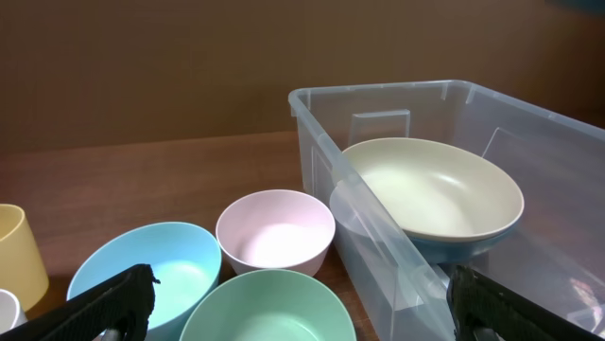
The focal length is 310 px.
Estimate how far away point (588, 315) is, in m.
0.270
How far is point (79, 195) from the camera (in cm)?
43.0
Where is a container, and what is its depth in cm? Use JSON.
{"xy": [543, 146], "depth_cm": 34.7}
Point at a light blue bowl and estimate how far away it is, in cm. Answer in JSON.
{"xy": [175, 246], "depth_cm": 31.4}
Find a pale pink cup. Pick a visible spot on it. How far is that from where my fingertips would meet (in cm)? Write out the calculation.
Where the fingertips would meet: pixel (300, 280), depth: about 9.5 cm
Pale pink cup: pixel (276, 227), depth: about 35.9 cm
Forward = object depth - fingertip depth = 35.9 - 9.5 = 26.4 cm
Right of the fingertips: about -3.1 cm
Down from the fingertips: about 3.2 cm
Total distance = sqrt(forward^2 + right^2 + down^2) = sqrt(26.4^2 + (-3.1)^2 + 3.2^2) = 26.8 cm
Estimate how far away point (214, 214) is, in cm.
39.6
